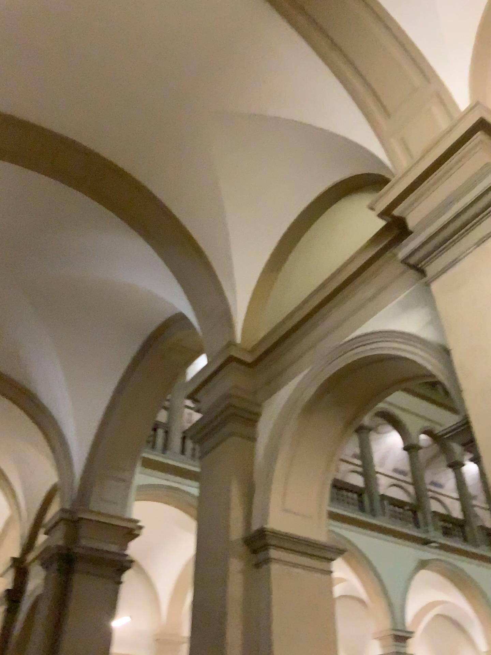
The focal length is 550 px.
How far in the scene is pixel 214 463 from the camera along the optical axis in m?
4.40

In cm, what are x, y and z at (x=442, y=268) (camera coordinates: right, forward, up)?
(109, 304, 32)

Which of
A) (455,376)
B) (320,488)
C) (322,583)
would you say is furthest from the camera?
(320,488)

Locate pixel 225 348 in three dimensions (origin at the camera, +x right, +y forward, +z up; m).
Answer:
(-0.19, 4.92, -0.20)

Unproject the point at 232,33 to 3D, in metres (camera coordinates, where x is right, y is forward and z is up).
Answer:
(-0.11, 4.48, 2.39)

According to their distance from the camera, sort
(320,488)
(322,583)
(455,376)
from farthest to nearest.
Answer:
(320,488), (322,583), (455,376)

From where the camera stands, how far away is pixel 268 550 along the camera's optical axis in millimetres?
3805

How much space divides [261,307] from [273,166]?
1283mm

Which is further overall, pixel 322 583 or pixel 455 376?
pixel 322 583

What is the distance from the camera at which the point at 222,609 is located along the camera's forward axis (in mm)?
3660

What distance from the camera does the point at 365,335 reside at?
3.71 metres

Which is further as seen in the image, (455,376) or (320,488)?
(320,488)

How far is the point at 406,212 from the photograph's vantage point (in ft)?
11.4

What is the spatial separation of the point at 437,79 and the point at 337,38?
91 centimetres

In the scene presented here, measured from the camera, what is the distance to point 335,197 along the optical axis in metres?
4.82

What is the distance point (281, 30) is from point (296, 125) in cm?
71

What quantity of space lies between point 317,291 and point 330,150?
3.76ft

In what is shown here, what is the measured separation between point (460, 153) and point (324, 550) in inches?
110

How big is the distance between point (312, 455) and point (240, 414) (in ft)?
2.33

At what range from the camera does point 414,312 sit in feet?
11.2

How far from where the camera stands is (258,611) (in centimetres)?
362

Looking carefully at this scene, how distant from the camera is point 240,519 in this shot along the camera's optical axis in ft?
13.1

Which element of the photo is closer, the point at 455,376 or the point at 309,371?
the point at 455,376
